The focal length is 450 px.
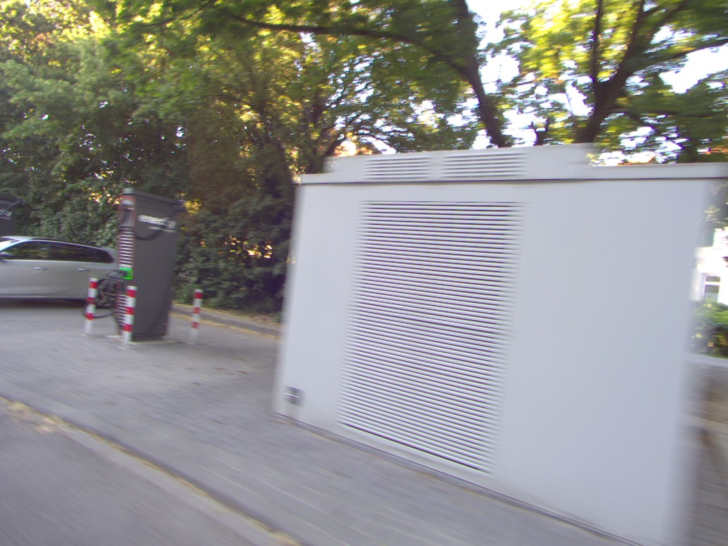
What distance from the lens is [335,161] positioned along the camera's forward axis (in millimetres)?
4234

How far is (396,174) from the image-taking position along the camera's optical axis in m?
3.86

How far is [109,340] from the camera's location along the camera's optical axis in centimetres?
732

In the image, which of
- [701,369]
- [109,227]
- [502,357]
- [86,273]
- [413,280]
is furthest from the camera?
[109,227]

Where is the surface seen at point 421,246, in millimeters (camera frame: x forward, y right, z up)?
(3729, 476, 208)

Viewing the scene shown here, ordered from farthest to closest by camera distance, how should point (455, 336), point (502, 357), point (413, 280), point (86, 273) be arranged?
point (86, 273) → point (413, 280) → point (455, 336) → point (502, 357)

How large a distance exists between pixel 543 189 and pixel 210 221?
418 inches

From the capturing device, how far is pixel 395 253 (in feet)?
12.6

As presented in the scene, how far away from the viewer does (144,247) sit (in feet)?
23.8

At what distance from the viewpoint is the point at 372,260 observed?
398 cm

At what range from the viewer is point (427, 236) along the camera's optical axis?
366 centimetres

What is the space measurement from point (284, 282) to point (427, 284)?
9.79m

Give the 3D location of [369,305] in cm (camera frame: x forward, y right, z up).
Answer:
(395, 5, -28)

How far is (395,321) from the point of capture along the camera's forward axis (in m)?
3.78

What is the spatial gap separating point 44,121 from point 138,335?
8.15 metres

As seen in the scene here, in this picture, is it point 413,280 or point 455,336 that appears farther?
point 413,280

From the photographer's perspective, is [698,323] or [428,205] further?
[428,205]

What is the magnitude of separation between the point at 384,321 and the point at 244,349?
4705mm

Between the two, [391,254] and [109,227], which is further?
[109,227]

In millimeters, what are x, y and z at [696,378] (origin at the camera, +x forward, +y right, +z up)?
(2674, 1998, -609)

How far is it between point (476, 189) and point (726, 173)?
1524 mm

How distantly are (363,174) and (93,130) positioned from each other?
1131 cm

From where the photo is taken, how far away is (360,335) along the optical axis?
13.0ft
